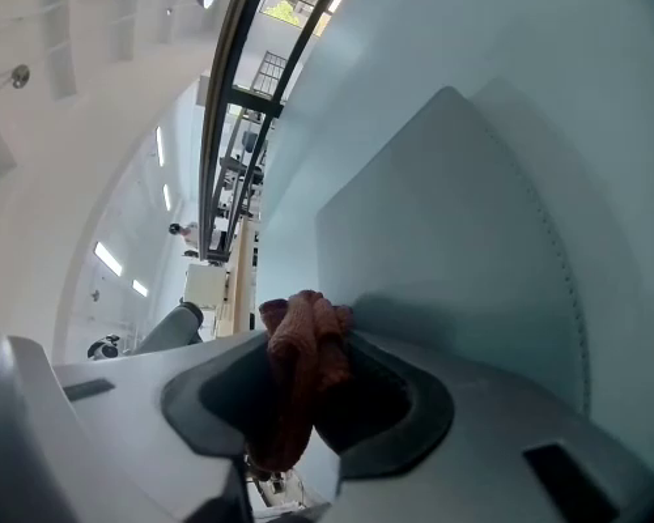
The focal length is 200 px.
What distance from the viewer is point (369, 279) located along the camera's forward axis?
124mm

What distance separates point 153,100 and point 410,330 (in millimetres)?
3807

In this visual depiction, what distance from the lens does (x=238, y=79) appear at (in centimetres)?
310.8

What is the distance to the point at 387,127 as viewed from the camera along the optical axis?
127mm

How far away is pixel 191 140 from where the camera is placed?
3959 mm

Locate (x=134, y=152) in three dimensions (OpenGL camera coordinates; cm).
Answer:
(-227.4, 122.2, -145.6)

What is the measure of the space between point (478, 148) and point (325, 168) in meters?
0.17

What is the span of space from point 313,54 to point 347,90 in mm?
343

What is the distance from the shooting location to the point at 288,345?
3.10 inches

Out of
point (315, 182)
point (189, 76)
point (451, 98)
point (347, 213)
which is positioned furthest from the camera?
point (189, 76)

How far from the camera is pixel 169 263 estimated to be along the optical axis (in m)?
4.88

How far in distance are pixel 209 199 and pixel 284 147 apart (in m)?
0.80

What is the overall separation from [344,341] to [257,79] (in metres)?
5.37

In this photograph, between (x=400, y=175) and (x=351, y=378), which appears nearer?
(x=351, y=378)

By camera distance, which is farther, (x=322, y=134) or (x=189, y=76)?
(x=189, y=76)

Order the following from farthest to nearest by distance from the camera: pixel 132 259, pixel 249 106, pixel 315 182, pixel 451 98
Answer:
pixel 132 259, pixel 249 106, pixel 315 182, pixel 451 98

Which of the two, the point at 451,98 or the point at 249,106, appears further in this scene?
the point at 249,106

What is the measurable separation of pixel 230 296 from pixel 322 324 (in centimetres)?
103.1

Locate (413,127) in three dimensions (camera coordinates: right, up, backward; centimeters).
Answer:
(5.6, 8.0, -10.0)

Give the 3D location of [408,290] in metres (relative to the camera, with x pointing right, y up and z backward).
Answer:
(0.041, -0.015, -0.097)

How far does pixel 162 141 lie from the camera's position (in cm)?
321.2

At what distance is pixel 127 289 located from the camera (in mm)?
3614

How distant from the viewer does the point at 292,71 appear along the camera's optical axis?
1.504 ft
